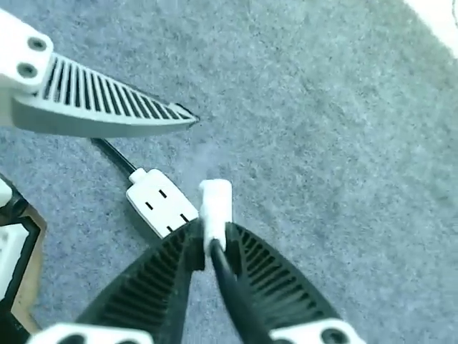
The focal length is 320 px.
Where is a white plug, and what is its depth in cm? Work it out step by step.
Location: (156, 198)
Edge pixels: (141, 215), (175, 186)
Size in pixels = √((175 - 141)² + (215 - 186)²) = 45 px
Physical size ≈ 3.0 cm
Distance from the camera = focal length · physical size / size in pixels = 320 · 3.0 / 45 = 21.3 cm
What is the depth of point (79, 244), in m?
0.225
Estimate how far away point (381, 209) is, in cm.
24.2
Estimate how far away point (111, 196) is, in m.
0.229
